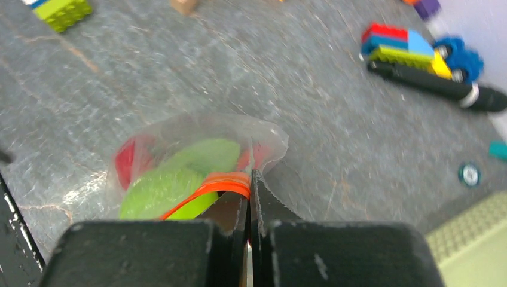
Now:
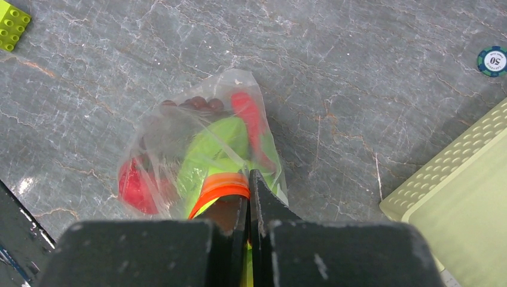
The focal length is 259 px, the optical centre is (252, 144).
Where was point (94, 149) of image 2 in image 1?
[115, 153]
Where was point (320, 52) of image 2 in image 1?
[347, 128]
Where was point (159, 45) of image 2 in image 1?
[211, 76]
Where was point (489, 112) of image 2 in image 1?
[462, 212]
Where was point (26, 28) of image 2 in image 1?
[83, 18]
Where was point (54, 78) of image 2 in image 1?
[95, 72]
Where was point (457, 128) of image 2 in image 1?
[437, 221]
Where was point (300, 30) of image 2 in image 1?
[335, 104]
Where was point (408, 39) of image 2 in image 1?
[413, 139]
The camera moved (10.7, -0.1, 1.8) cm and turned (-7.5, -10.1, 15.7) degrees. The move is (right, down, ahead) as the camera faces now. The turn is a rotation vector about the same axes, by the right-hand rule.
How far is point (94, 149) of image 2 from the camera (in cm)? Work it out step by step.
In image 1: (115, 153)
Lens distortion: small
Without the rotation = (115, 153) rotated by (7.5, 10.1, -15.7) degrees = (171, 148)
Parallax in x = 171 − 94 = 77 px
Pixels from centre = 171 − 252 = -81 px
Depth = (focal length × move right − pixels from centre × move ahead) / parallax = (259 × 10.7 − (-81) × 1.8) / 77 = (2771.3 − (-145.8)) / 77 = 2917.1 / 77 = 37.9 cm
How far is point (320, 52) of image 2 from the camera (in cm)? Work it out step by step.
In image 1: (347, 128)
Lens distortion: small
Without the rotation = (347, 128) rotated by (7.5, 10.1, -15.7) degrees = (392, 56)
Parallax in x = 392 − 320 = 72 px
Pixels from centre = 392 − 252 = 140 px
Depth = (focal length × move right − pixels from centre × move ahead) / parallax = (259 × 10.7 − 140 × 1.8) / 72 = (2771.3 − 252) / 72 = 2519.3 / 72 = 35.0 cm
